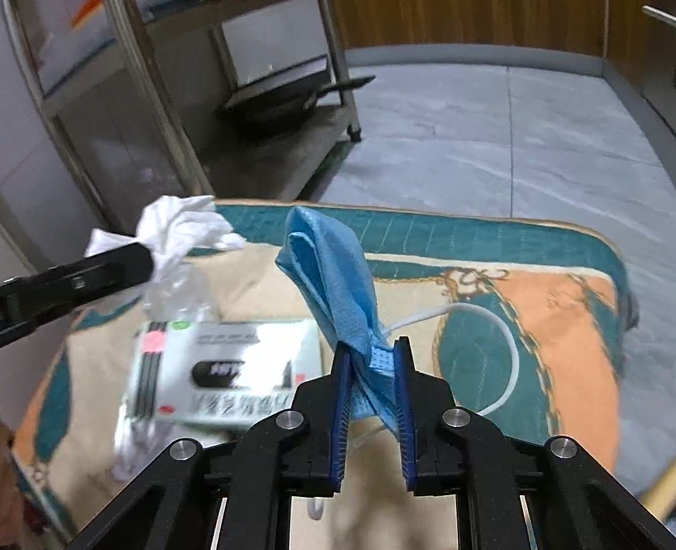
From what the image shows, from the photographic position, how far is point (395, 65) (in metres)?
1.374

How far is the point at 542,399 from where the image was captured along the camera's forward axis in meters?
0.171

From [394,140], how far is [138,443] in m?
0.882

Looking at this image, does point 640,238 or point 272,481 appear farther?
point 640,238

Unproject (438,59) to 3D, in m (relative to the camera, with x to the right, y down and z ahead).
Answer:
(0.415, -0.946, 1.277)

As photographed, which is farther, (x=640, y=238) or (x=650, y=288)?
(x=640, y=238)

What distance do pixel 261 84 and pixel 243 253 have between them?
694 millimetres

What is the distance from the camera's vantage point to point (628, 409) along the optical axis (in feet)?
1.037

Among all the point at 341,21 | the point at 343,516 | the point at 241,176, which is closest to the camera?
the point at 343,516

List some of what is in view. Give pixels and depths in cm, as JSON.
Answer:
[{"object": "flat printed packet", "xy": [220, 374], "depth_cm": 19.9}]

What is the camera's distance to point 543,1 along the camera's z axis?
88.0cm

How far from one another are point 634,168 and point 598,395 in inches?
31.43

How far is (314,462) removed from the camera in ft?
0.225

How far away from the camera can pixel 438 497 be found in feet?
0.511

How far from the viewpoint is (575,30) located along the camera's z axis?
904mm

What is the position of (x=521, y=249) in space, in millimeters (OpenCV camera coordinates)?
(144, -20, 248)

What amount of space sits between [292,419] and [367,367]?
42mm

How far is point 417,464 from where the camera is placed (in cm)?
6.4
